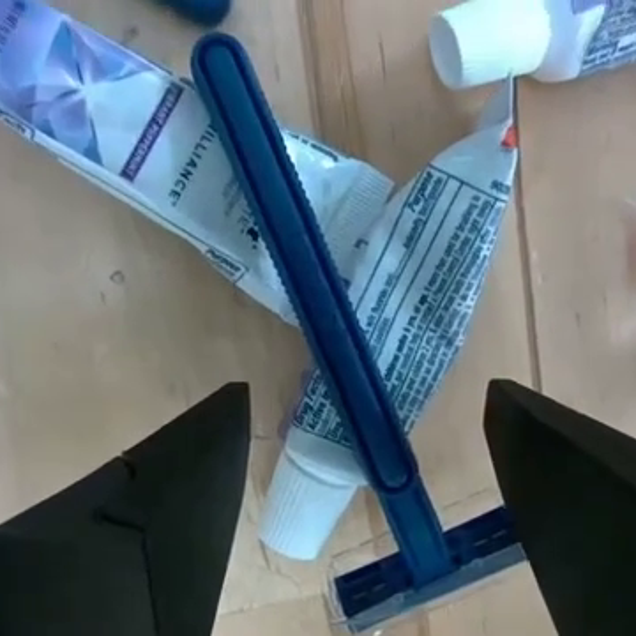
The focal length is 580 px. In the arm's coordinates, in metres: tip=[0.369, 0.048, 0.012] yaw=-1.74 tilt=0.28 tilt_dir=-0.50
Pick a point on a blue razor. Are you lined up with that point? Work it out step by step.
Blue razor: at (313, 302)
Going straight down, the gripper lands at: (379, 416)
Offset right in the picture ≈ -0.013 m
Offset up in the picture ≈ 0.022 m
Picture right, in the arm's axes = (cos(yaw), sin(yaw)) = (cos(-1.74), sin(-1.74)) = (-0.168, -0.986)
Picture up, in the arm's axes = (-sin(yaw), cos(yaw)) = (0.986, -0.168)
Move = offset right * picture right + offset up * picture up = -0.013 * (-0.168, -0.986) + 0.022 * (0.986, -0.168) = (0.024, 0.009) m
Goal = tip + move = (0.369, 0.048) + (0.024, 0.009) = (0.393, 0.057) m
Distance to move = sqrt(0.024^2 + 0.009^2) = 0.026 m
Lined up (within 0.02 m)? 0.026 >= 0.02, so no
